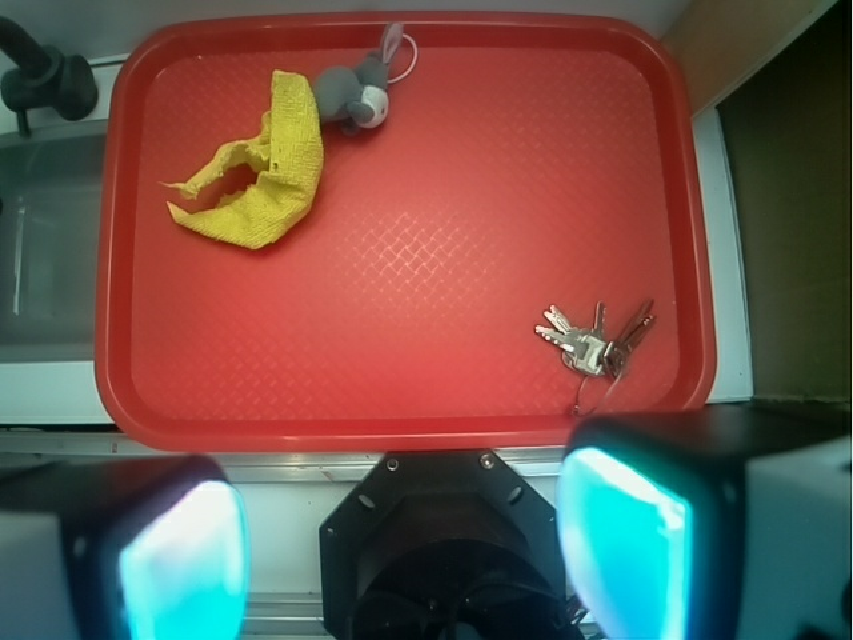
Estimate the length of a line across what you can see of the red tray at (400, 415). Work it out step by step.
Physical size: about 40.7 cm
Opposite edges: (102, 234), (703, 229)
Size in pixels = sqrt((703 - 102)^2 + (234 - 229)^2) = 601 px
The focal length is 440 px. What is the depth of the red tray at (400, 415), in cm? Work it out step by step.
Depth = focal length * physical size / size in pixels = 440 * 40.7 / 601 = 29.8 cm
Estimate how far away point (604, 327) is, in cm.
29.5
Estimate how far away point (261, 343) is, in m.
0.29
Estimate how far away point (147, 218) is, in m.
0.30
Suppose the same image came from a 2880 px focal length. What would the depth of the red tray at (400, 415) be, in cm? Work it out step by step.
Depth = focal length * physical size / size in pixels = 2880 * 40.7 / 601 = 195.0 cm
